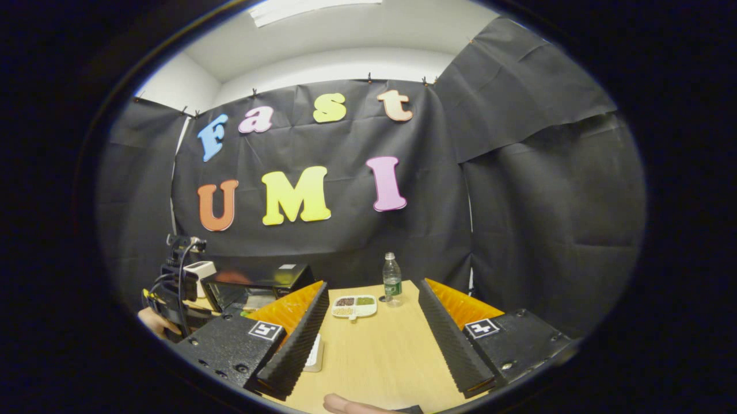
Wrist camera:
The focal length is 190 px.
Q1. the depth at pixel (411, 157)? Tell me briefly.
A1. Pixel (411, 157) is at a depth of 0.909 m.

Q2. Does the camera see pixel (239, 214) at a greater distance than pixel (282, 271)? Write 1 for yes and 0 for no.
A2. 1

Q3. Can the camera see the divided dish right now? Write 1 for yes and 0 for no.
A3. 1

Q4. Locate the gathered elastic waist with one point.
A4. I can't spot any gathered elastic waist.

